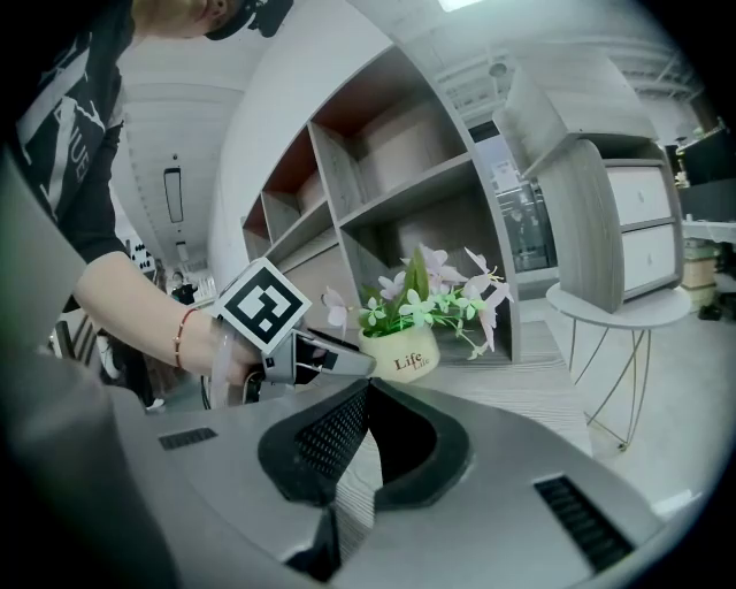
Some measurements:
Give the range difference of the spot at pixel (x=344, y=200) relative to the spot at pixel (x=516, y=384). Answer in mm. Answer: 188 mm
What is the Euclidean distance between the spot at pixel (x=344, y=200) and the spot at pixel (x=347, y=181), in mm? Answer: 68 mm
How much distance separates the camera from the spot at pixel (x=473, y=366), in mm? Answer: 228 mm
